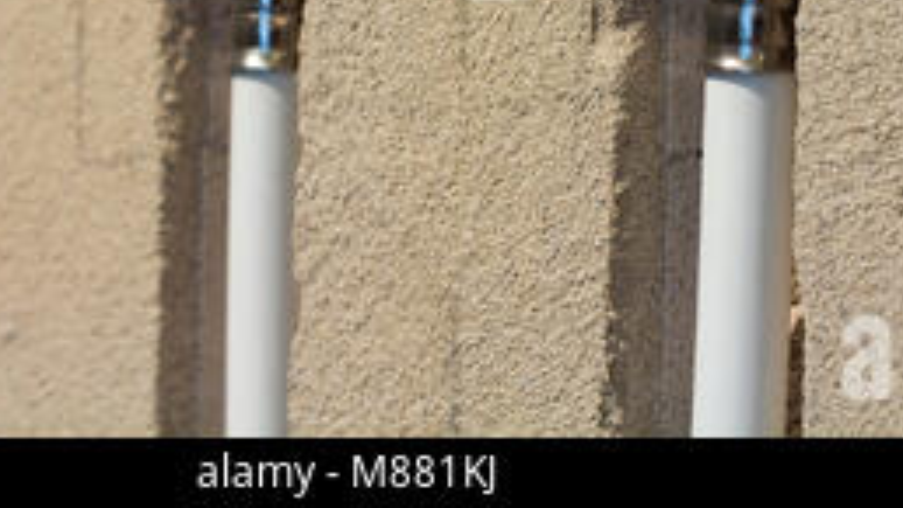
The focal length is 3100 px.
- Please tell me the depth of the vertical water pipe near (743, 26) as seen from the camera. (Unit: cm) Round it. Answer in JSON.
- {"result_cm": 53}
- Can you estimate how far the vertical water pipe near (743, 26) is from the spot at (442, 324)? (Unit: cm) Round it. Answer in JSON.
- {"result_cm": 9}
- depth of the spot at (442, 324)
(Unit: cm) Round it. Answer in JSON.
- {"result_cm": 57}
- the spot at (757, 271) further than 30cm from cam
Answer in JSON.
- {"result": true}
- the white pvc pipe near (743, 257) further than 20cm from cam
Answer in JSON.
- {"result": true}
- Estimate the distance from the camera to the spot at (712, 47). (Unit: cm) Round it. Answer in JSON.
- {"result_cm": 53}
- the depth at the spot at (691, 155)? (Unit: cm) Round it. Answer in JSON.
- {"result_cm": 55}
